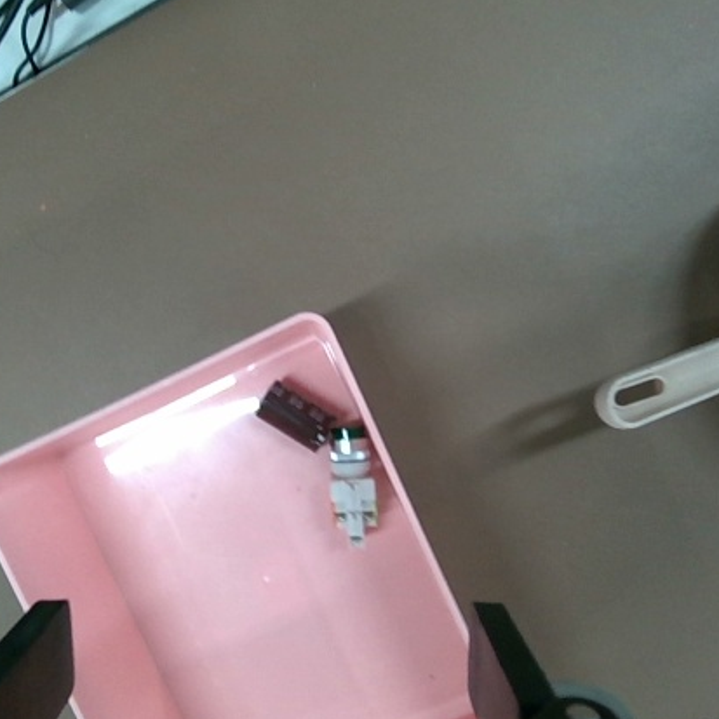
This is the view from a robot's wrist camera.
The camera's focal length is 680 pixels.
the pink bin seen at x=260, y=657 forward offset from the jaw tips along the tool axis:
326 mm
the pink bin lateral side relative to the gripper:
Left
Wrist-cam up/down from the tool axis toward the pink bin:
Down
